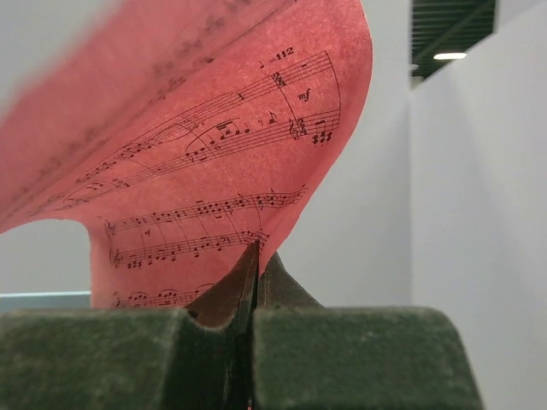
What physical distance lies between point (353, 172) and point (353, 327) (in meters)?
0.67

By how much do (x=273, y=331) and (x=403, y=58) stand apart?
0.76 meters

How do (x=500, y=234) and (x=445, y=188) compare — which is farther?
(x=445, y=188)

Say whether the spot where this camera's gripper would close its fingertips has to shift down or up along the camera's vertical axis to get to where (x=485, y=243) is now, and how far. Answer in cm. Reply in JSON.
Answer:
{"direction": "down", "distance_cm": 3.5}

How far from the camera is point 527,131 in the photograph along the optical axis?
46.6cm

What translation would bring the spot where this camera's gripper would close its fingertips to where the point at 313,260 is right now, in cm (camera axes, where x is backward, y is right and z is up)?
(-53.6, 8.1, -8.8)

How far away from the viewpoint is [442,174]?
0.61 meters

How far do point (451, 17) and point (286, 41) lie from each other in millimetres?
3217

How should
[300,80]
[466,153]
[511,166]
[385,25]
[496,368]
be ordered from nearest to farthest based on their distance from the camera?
1. [300,80]
2. [496,368]
3. [511,166]
4. [466,153]
5. [385,25]

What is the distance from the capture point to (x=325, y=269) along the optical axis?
688 millimetres

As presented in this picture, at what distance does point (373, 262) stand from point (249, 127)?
0.60 m

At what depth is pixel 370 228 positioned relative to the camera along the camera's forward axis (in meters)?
0.69

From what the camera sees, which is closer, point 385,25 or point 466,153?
point 466,153

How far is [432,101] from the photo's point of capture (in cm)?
65.6

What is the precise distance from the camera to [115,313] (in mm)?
35

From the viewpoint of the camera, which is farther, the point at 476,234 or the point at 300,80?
the point at 476,234

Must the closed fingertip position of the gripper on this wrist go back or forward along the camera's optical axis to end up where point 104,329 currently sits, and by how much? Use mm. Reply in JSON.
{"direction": "back", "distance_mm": 115}

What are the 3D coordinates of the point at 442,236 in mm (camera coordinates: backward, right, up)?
(-597, 298, -51)

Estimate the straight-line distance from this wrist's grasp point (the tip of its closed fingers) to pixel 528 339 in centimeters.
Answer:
44.8

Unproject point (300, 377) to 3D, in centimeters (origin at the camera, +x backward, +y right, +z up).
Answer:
(-3.1, 0.2, -1.6)

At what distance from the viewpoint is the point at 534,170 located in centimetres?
45.0

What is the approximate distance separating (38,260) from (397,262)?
2.383 feet

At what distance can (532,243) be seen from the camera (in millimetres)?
430

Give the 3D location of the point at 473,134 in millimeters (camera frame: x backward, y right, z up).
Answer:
(-556, 331, 122)

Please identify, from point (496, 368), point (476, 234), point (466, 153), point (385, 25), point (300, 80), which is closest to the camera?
point (300, 80)

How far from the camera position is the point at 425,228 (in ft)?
2.11
